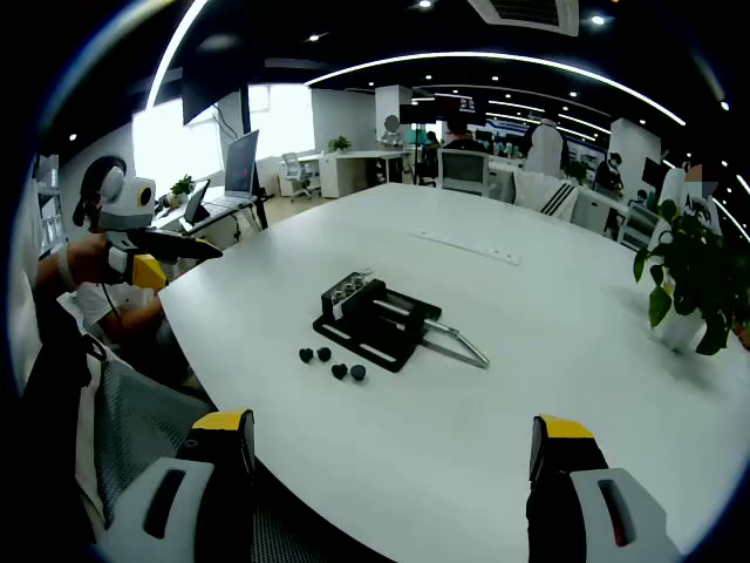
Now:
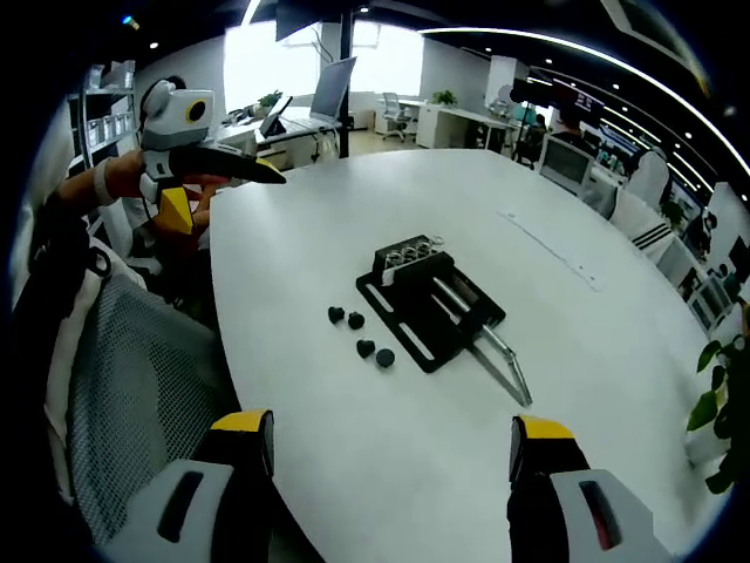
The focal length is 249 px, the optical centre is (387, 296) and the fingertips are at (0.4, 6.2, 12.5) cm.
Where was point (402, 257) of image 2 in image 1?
[343, 292]
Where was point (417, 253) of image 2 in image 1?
[354, 286]
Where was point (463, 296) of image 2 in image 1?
[402, 306]
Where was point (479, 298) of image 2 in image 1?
[416, 304]
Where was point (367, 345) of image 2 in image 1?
[340, 368]
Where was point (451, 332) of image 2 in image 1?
[403, 336]
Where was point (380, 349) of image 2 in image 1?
[352, 367]
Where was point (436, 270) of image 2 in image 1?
[373, 294]
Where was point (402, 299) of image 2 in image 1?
[355, 326]
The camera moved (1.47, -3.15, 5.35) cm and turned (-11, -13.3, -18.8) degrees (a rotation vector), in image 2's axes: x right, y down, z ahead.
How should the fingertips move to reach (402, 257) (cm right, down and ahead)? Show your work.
Same point in image 1: (343, 292)
Lens distortion: small
Without the rotation = (343, 292) rotated by (11, 13.3, 18.8) degrees = (412, 240)
Disparity in y = 240 - 257 = -17 px
Pixels from centre = 240 - 296 = -56 px
Depth = (focal length * move down - pixels from centre * move ahead) / disparity = (249 * (-3.15) - (-56) * 5.35) / (-17) = (-784.35 - (-299.6)) / (-17) = -484.75 / (-17) = 28.5 cm
Right of the camera ≈ 1.8 cm
Down from the camera ≈ -4.6 cm
Offset = (right, down, depth) - fingertips = (1.8, -4.6, 28.5) - (0.4, 6.2, 12.5) = (1.4, -10.8, 16.0) cm
Is that point where the fingertips would close? no
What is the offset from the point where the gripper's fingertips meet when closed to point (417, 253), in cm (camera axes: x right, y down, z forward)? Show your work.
Same point in image 1: (354, 286)
Lens distortion: small
Without the rotation = (354, 286) rotated by (11, 13.3, 18.8) degrees = (424, 237)
Disparity in y = 237 - 253 = -16 px
Pixels from centre = 237 - 296 = -59 px
Depth = (focal length * move down - pixels from centre * move ahead) / disparity = (249 * (-3.15) - (-59) * 5.35) / (-16) = (-784.35 - (-315.65)) / (-16) = -468.7 / (-16) = 29.3 cm
Right of the camera ≈ 3.7 cm
Down from the camera ≈ -5.1 cm
Offset = (right, down, depth) - fingertips = (3.7, -5.1, 29.3) - (0.4, 6.2, 12.5) = (3.3, -11.3, 16.8) cm
Is that point where the fingertips would close? no
